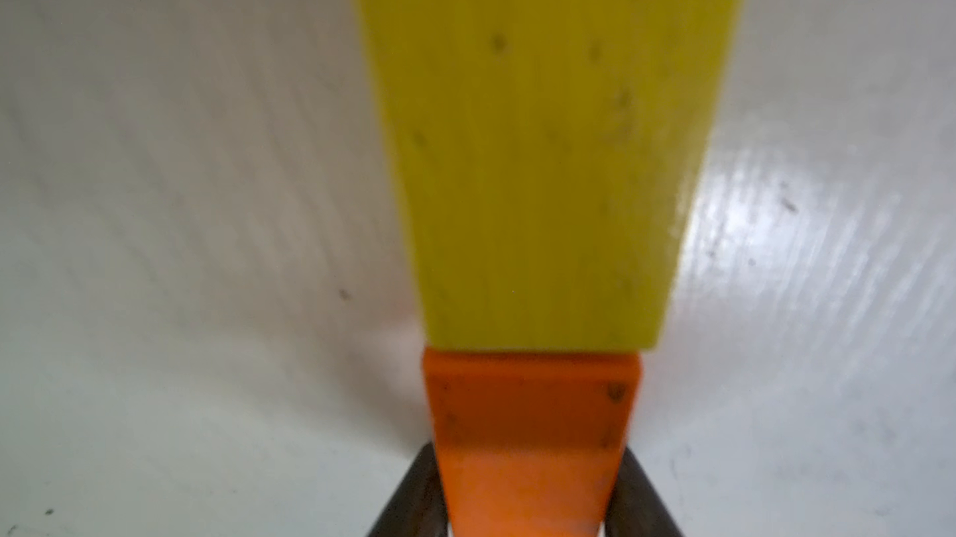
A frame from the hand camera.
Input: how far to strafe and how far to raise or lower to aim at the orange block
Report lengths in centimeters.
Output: Just 0.1 cm to the right and 3.4 cm up.
